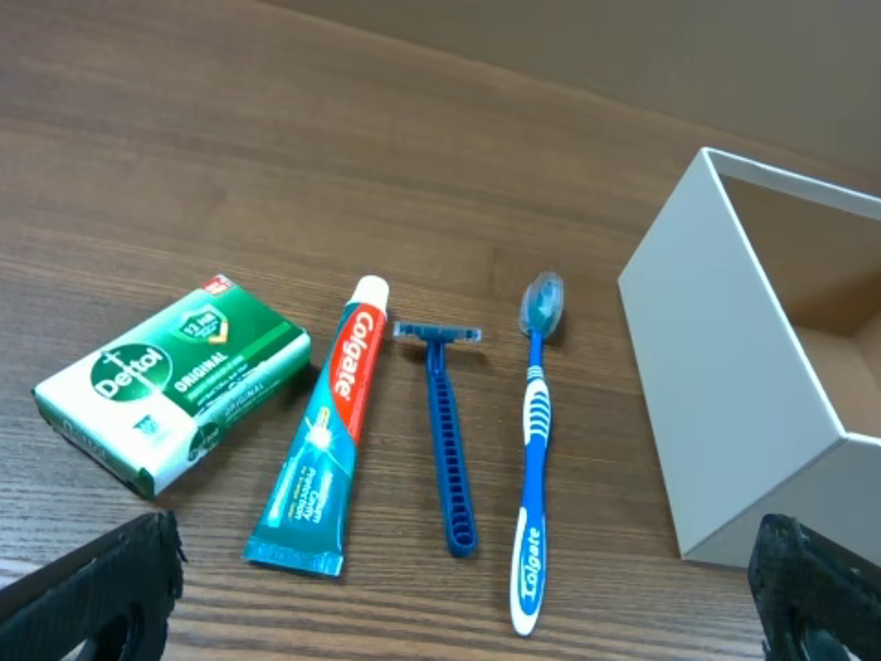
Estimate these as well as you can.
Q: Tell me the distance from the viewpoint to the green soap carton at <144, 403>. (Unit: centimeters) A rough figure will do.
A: roughly 21 centimeters
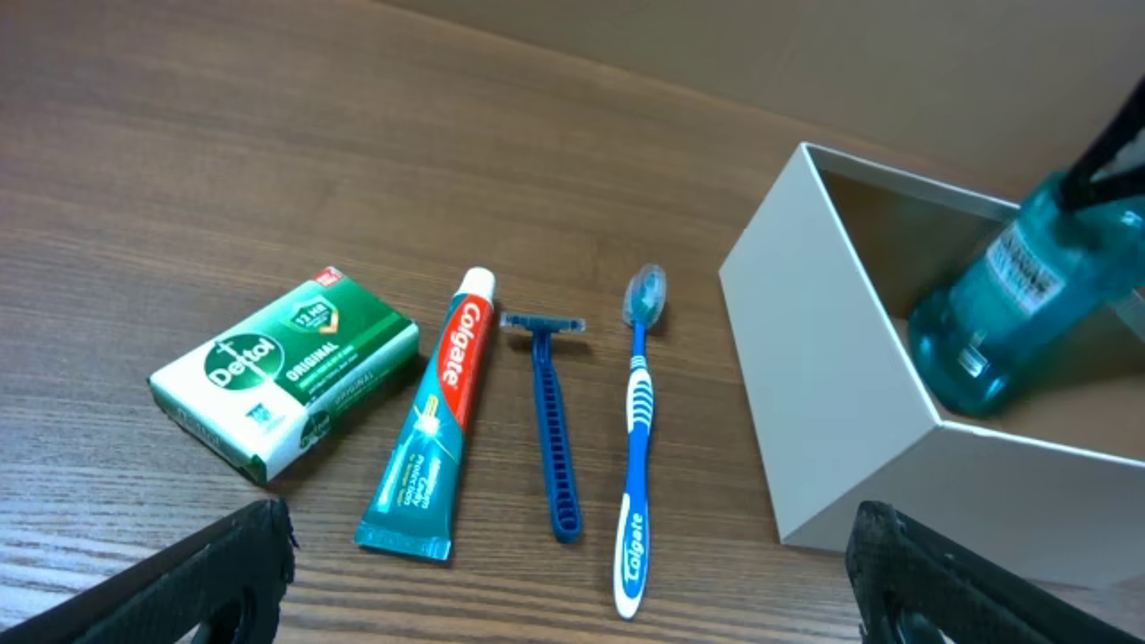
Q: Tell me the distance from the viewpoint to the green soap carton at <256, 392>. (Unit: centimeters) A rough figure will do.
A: roughly 21 centimeters
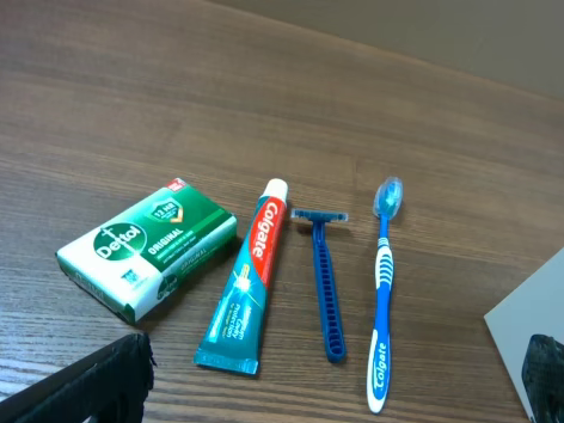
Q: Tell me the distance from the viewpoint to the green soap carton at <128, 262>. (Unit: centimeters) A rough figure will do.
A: roughly 21 centimeters
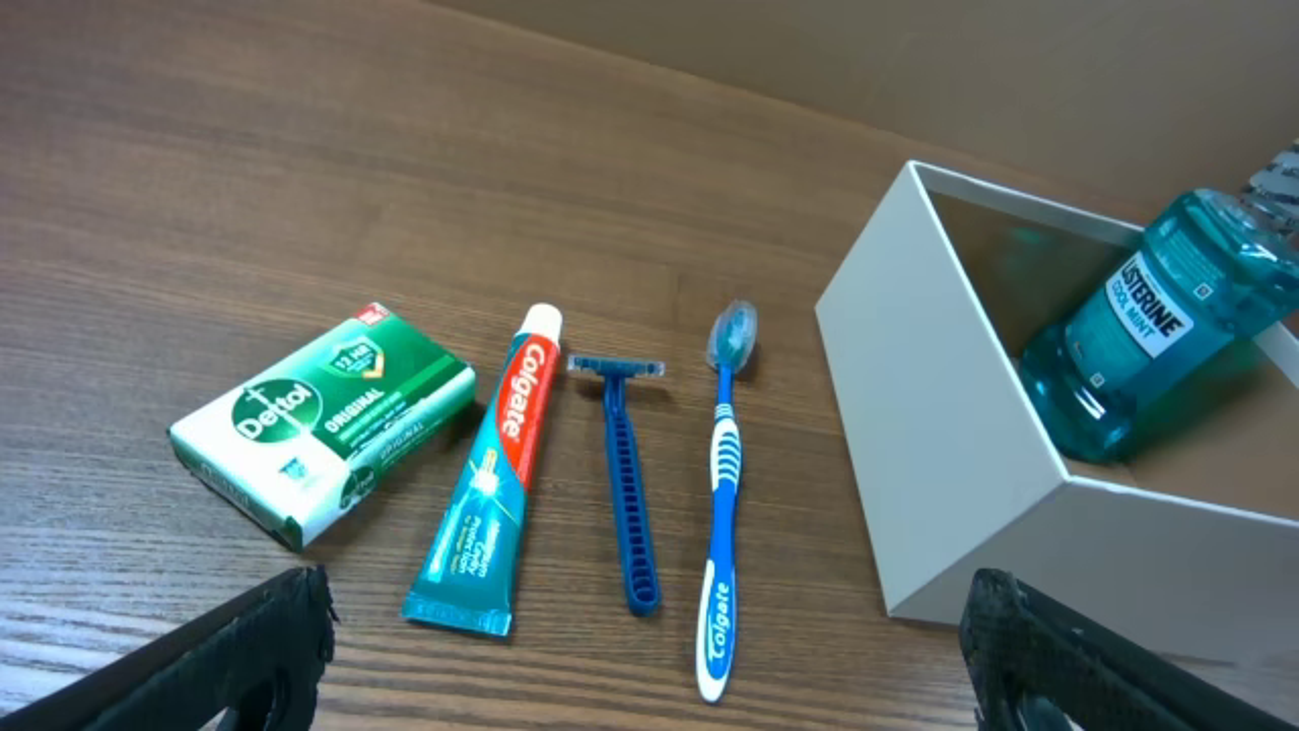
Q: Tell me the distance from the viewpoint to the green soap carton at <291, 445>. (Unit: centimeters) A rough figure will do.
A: roughly 21 centimeters
